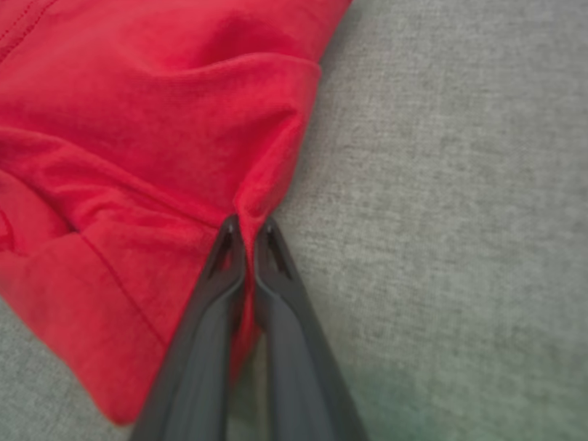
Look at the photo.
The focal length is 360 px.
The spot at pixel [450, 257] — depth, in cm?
9.0 centimeters

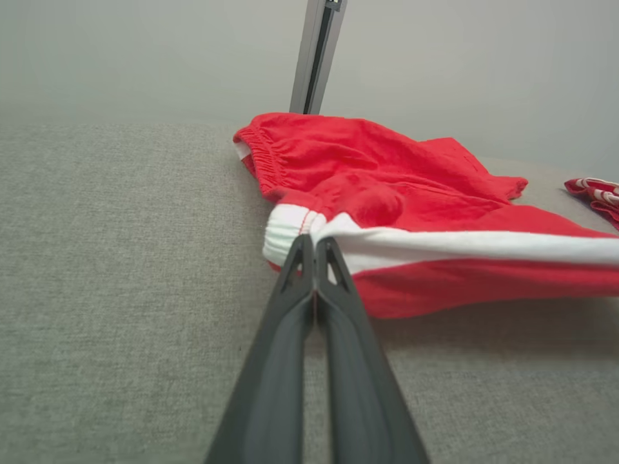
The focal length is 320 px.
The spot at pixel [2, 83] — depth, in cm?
54.1 centimeters

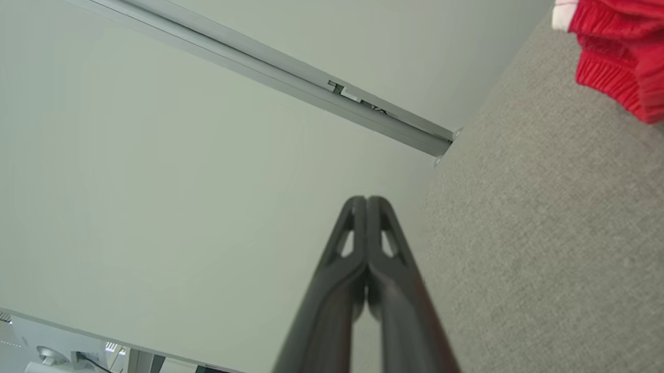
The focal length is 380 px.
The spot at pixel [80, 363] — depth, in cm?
121.0 centimeters

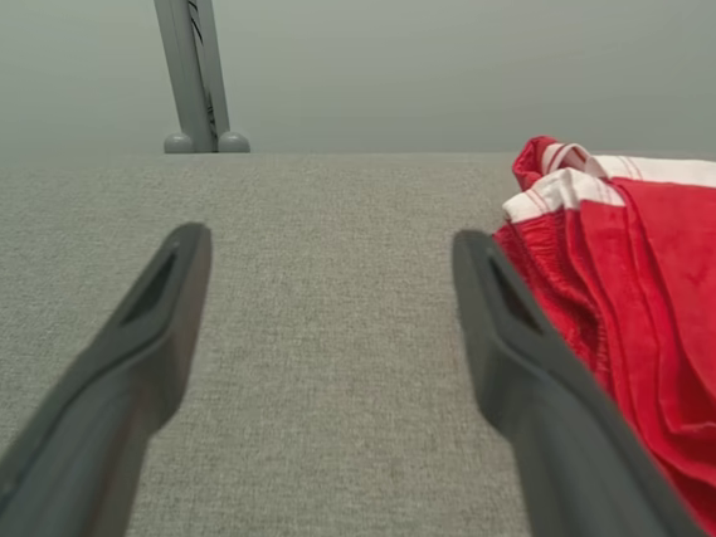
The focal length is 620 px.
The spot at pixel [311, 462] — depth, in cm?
25.3 centimeters

